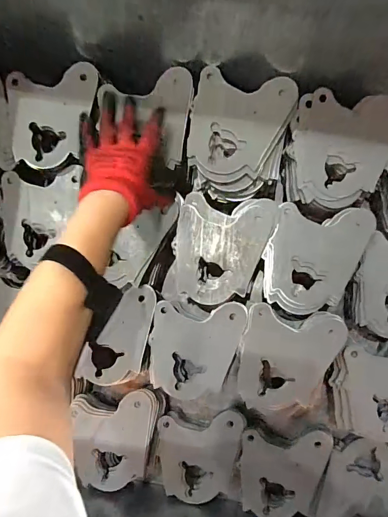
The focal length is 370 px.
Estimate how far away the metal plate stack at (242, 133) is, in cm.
51.7
